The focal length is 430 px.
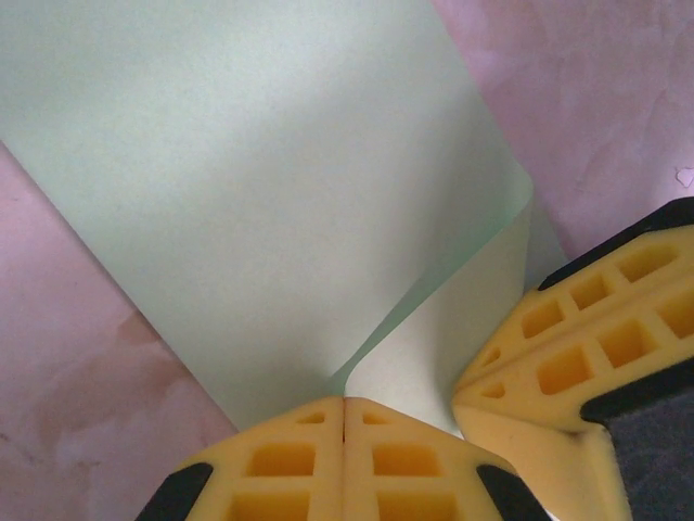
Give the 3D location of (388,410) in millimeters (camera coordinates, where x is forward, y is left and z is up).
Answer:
(84, -10, -29)

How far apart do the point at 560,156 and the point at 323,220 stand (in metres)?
0.077

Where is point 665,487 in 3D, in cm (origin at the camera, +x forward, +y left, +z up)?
(6.5, -5.0, -3.5)

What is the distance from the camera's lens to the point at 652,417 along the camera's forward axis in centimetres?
6.2

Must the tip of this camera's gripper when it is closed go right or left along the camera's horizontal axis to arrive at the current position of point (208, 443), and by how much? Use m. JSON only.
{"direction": "left", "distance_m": 0.027}

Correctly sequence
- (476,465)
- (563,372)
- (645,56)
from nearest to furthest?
1. (476,465)
2. (563,372)
3. (645,56)

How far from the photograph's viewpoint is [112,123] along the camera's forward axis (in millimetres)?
79

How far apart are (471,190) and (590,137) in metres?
0.050

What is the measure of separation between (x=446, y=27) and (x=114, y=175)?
8.8cm

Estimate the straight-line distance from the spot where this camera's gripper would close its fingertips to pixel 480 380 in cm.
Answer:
3.2

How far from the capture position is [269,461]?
0.073 metres

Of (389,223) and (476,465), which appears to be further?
(389,223)

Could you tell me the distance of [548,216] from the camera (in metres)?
0.122

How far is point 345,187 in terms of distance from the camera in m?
0.097

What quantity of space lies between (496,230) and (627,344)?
45mm

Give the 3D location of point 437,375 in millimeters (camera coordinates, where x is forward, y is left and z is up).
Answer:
(105, -24, -27)

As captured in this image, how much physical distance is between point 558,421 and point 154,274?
0.077m

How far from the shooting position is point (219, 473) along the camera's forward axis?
0.204 feet

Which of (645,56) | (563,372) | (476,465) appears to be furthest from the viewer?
(645,56)

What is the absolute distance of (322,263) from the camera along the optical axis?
95 mm

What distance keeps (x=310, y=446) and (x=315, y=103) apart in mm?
70

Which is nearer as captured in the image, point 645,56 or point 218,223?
point 218,223

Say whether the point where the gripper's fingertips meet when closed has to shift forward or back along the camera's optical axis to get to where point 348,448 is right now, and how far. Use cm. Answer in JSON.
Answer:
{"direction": "back", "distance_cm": 2.4}

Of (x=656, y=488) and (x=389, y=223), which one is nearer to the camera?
(x=656, y=488)

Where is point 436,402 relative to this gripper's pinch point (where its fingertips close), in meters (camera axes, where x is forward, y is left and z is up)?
(0.011, -0.023, 0.000)

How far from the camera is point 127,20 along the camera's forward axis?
80 millimetres

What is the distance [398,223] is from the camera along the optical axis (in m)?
0.102
